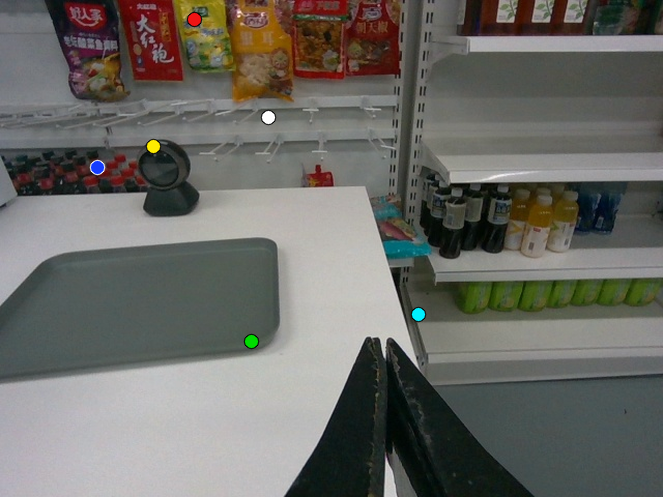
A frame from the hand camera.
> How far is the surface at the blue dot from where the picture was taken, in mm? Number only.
1239
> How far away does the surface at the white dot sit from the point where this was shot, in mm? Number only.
1238
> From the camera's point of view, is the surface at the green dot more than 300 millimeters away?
Yes.
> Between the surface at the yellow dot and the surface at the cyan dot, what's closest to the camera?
surface at the yellow dot
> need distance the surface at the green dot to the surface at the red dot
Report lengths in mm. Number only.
971
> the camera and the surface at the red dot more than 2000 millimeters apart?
No.
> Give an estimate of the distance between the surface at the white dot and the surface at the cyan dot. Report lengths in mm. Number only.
787
